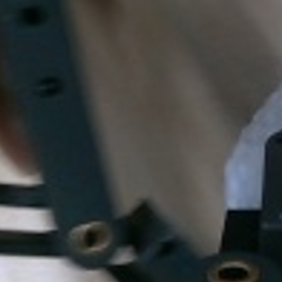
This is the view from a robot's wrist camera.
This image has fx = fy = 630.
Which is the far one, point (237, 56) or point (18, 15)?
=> It's point (237, 56).
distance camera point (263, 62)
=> The depth is 0.165 metres.
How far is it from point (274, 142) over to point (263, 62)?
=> Around 0.076 metres.
